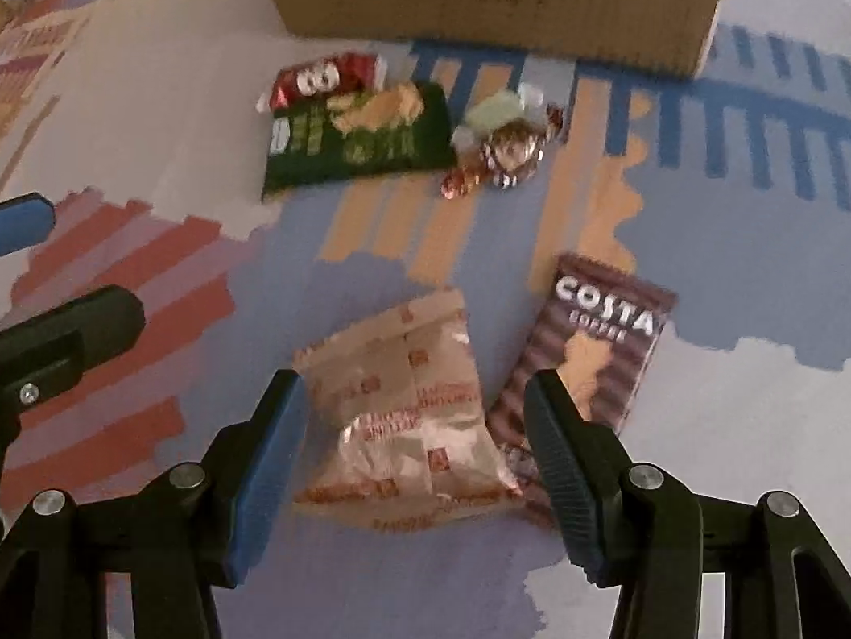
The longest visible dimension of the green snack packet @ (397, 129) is 8 cm.
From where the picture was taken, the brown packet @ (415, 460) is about 12 cm away.
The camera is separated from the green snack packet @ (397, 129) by 21 cm.
